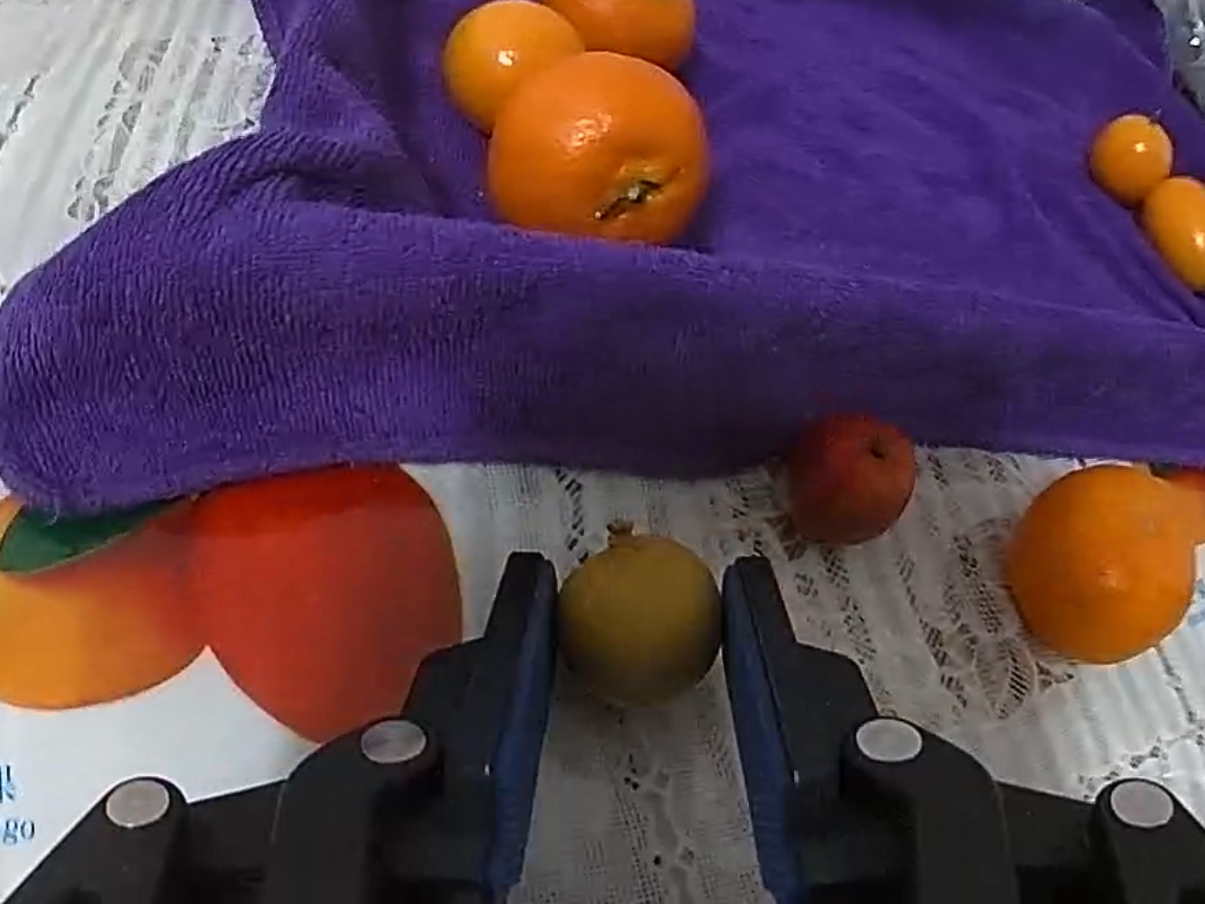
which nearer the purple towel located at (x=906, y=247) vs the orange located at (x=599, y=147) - The orange.
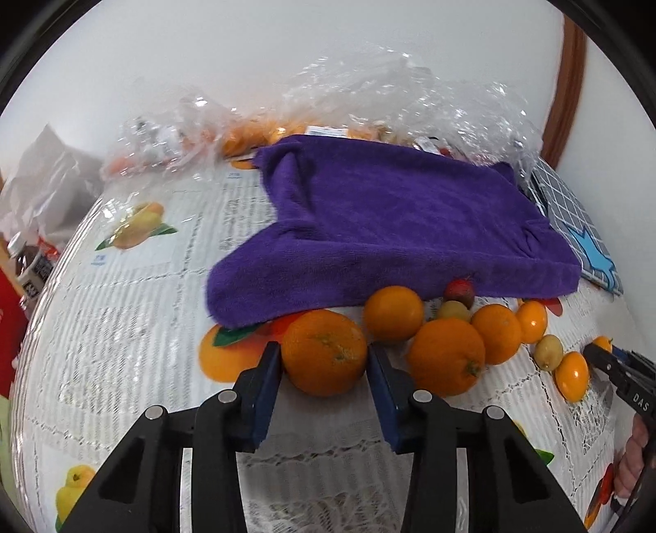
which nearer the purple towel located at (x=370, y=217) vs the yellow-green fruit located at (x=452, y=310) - The yellow-green fruit.
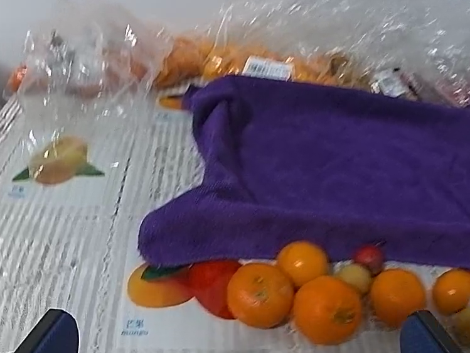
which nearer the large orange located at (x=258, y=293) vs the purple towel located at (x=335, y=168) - The large orange.
